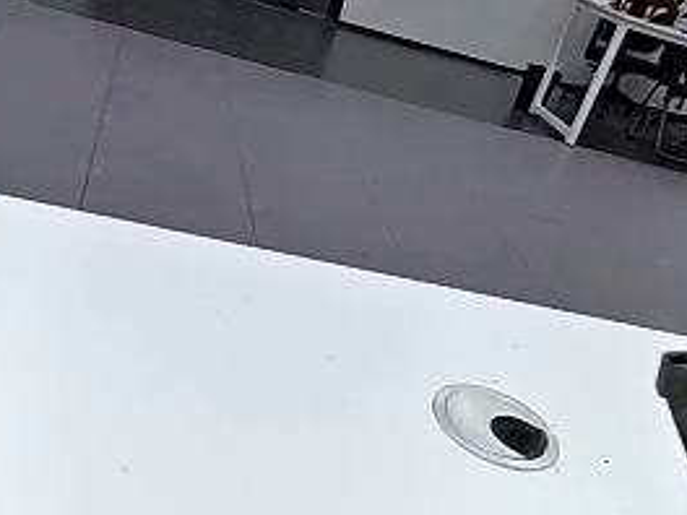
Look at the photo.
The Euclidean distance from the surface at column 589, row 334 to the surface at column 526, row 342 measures 6.3 centimetres.
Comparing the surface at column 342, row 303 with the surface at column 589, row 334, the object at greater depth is the surface at column 589, row 334.
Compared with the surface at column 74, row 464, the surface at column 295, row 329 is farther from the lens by 13.3 centimetres.
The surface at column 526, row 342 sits 46.3 centimetres from the camera.
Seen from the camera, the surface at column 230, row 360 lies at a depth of 35.3 centimetres.
